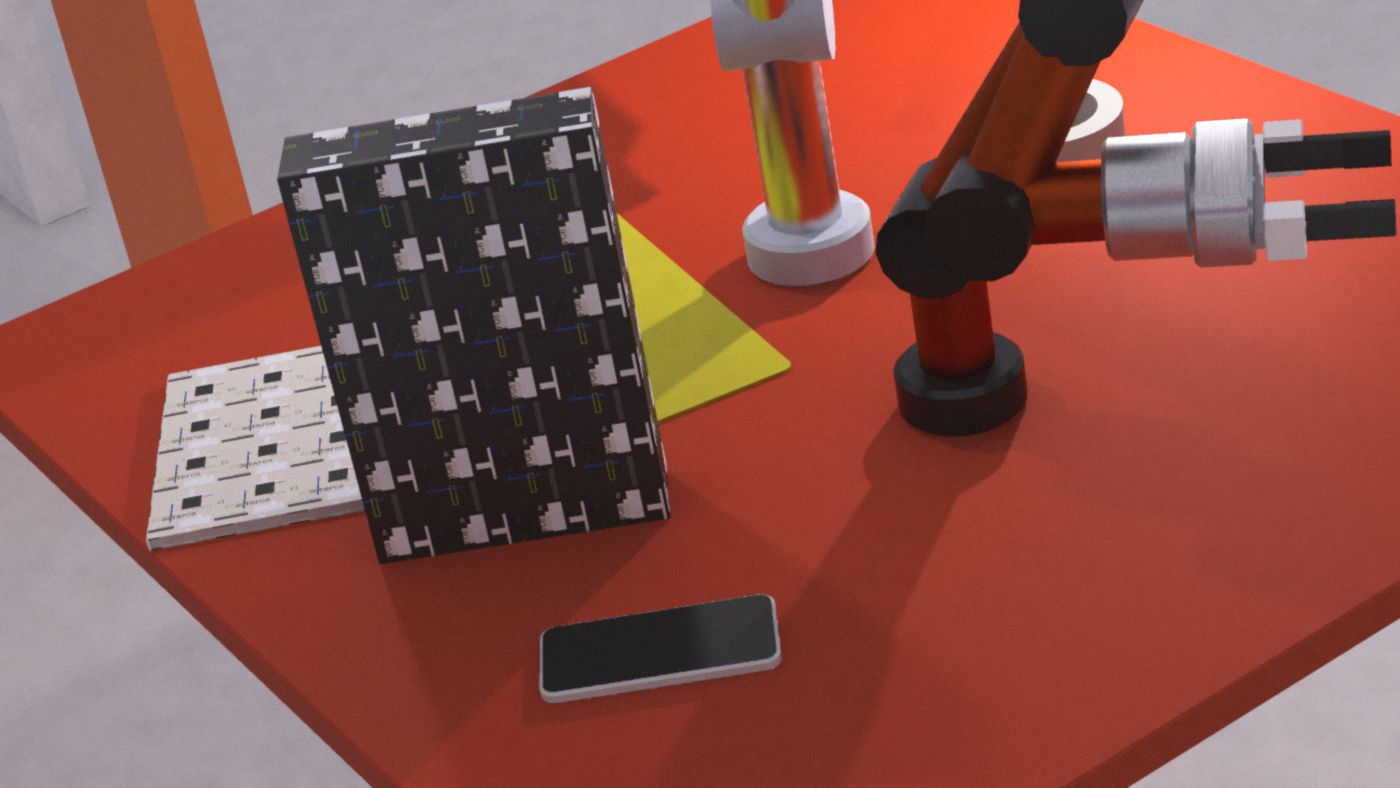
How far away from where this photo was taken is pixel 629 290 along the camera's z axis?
1.762 metres

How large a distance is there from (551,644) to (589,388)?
165 mm

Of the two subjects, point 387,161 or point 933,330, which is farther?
point 933,330

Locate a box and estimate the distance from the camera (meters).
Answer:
[478, 324], 1.730 meters

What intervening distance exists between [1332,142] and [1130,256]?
0.460ft

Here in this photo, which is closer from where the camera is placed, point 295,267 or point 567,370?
point 567,370

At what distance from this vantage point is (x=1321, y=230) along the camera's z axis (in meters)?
1.655

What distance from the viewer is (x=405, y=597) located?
1.782 metres

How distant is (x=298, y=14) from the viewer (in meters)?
4.937

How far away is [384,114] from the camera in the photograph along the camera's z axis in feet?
14.841

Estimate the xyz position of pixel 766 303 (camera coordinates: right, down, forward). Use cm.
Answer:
(4.8, -6.5, 202.7)

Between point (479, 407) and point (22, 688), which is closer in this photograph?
point (479, 407)

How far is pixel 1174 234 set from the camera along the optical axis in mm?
1677

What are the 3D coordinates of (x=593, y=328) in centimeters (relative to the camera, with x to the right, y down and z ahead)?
(-6.5, -4.0, 173.5)

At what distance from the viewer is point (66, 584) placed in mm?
3490

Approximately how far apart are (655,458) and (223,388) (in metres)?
0.399

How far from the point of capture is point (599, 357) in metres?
1.746

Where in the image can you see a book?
[250,450]

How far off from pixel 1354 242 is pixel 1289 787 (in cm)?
98.8
